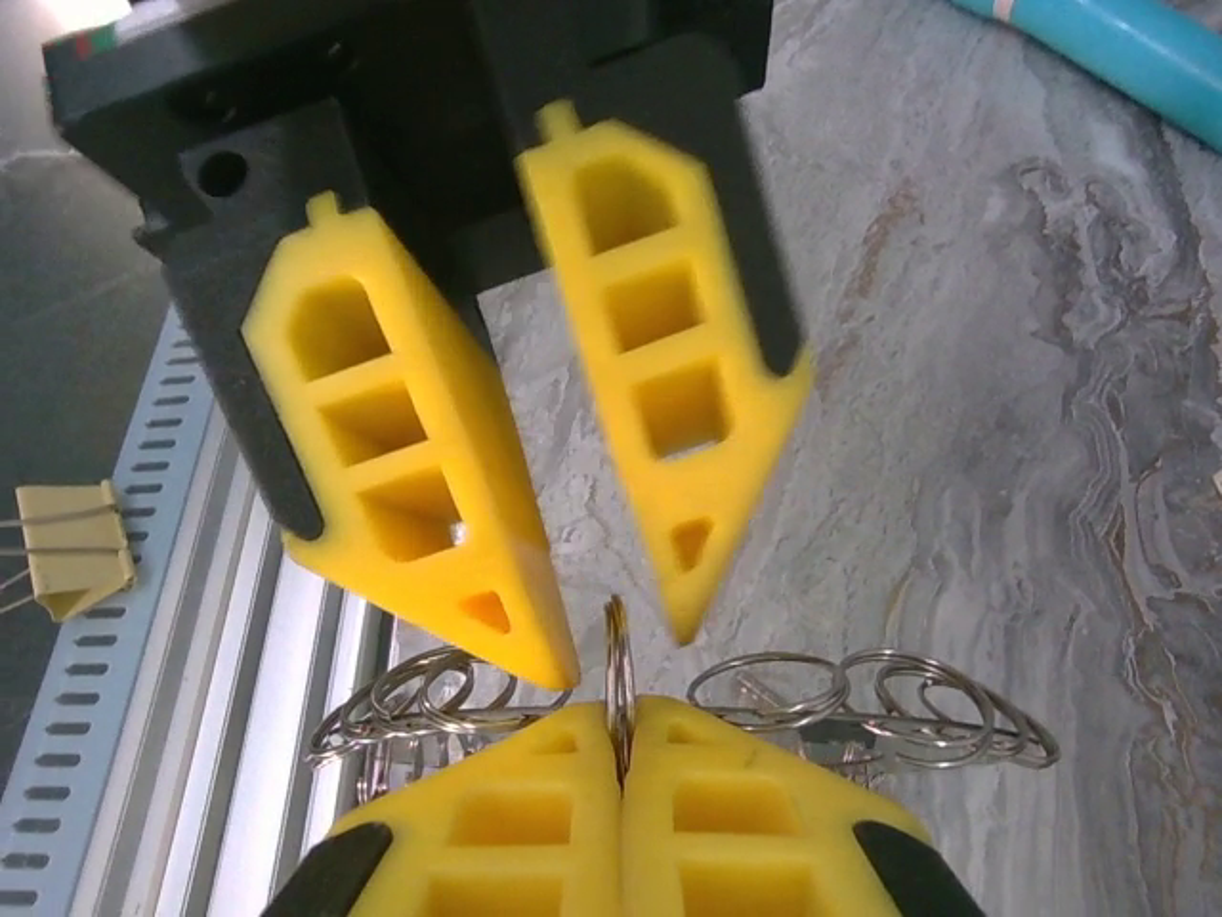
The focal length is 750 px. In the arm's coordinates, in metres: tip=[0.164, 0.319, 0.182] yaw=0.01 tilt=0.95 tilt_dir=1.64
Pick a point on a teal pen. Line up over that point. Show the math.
Teal pen: at (1148, 48)
Spot straight below the gripper: (670, 819)
Offset right in the picture: about 0.225 m
Offset up in the picture: about 0.293 m
Picture right, in the arm's axes = (cos(yaw), sin(yaw)) = (cos(0.01), sin(0.01)) = (1.000, 0.010)
Picture up, in the arm's axes = (-sin(yaw), cos(yaw)) = (-0.010, 1.000)
Move = offset right * picture right + offset up * picture up = 0.225 * (1.000, 0.010) + 0.293 * (-0.010, 1.000) = (0.222, 0.295) m
New position = tip + move = (0.164, 0.319) + (0.222, 0.295) = (0.386, 0.614) m
Length of the move = sqrt(0.222^2 + 0.295^2) = 0.369 m
Lined up to begin with (within 0.02 m)? 0.369 >= 0.02, so no
